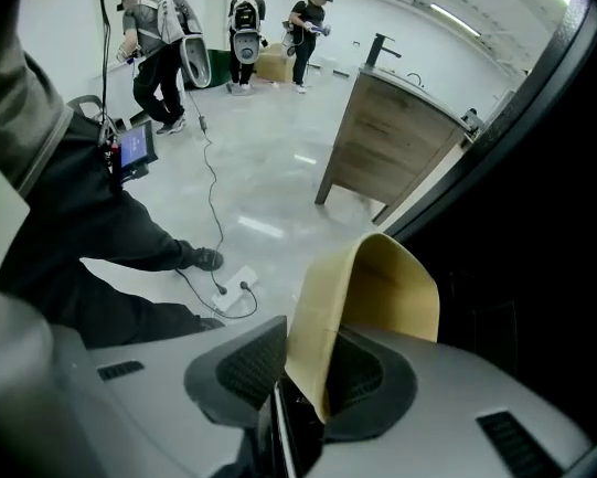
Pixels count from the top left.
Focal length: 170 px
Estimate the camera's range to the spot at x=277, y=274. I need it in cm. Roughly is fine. It's 86 cm away.
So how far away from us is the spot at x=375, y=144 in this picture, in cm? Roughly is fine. It's 63 cm away.
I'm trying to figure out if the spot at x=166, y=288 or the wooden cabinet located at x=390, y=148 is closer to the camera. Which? It looks like the wooden cabinet located at x=390, y=148 is nearer.
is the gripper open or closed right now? It's closed on something, with the fingers pressing on either side of it.
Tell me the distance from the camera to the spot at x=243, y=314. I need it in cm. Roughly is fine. Roughly 76 cm.
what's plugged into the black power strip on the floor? the strip is white, with dark plugs in it
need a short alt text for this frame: Wrist camera view of a gripper holding a yellowish container in a bright white room with people standing in the background.
